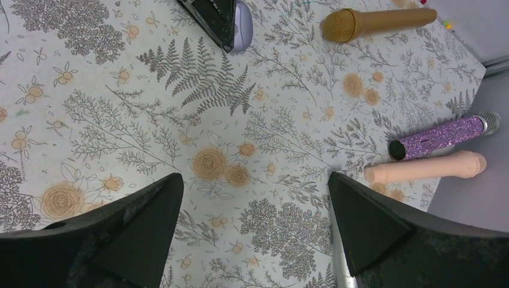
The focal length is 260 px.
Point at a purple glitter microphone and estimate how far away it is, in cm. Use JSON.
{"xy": [445, 137], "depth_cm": 43.7}
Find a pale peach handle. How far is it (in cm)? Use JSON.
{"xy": [427, 168], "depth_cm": 42.4}
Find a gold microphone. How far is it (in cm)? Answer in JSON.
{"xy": [374, 23], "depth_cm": 40.4}
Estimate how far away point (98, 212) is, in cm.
8.9
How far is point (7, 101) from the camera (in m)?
0.283
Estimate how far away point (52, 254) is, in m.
0.056
